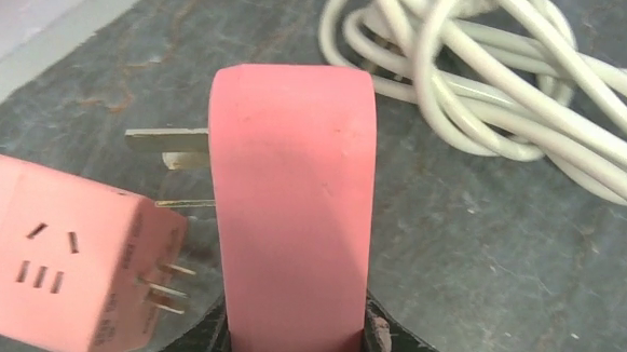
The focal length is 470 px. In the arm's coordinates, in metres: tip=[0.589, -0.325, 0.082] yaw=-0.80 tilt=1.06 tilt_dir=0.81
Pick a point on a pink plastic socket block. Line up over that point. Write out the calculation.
Pink plastic socket block: pixel (294, 180)
Where the gripper would land: (299, 292)
Error right in the picture ≈ 0.004 m
Error up in the picture ≈ 0.017 m
Picture right, in the arm's axes = (cos(yaw), sin(yaw)) = (cos(-0.80), sin(-0.80)) = (0.697, -0.717)
Picture up, in the arm's axes = (-sin(yaw), cos(yaw)) = (0.717, 0.697)
Move = error right × picture right + error up × picture up = 0.004 × (0.697, -0.717) + 0.017 × (0.717, 0.697) = (0.015, 0.009) m
New position = tip + move = (0.589, -0.325) + (0.015, 0.009) = (0.604, -0.316) m
Distance to move = √(0.015² + 0.009²) = 0.017 m
Lined up already (within 0.02 m)? 0.017 < 0.02, so yes
